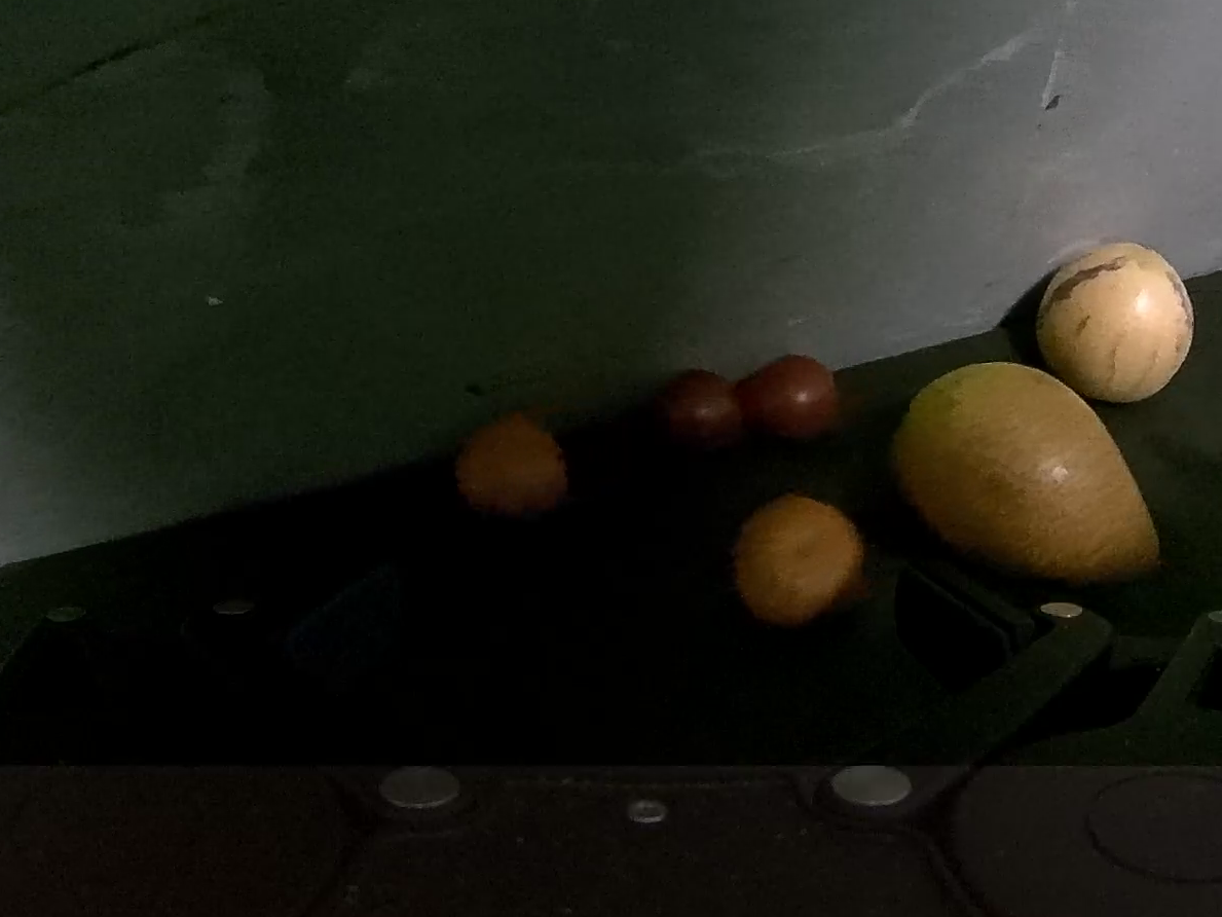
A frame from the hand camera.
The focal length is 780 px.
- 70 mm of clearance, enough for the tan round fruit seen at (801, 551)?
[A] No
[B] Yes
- [B] Yes
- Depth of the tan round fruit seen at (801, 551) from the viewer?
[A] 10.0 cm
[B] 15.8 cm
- [B] 15.8 cm
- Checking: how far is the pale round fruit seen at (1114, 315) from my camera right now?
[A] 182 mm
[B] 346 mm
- [A] 182 mm
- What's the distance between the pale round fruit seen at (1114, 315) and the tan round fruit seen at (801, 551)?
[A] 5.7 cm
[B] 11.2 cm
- [B] 11.2 cm
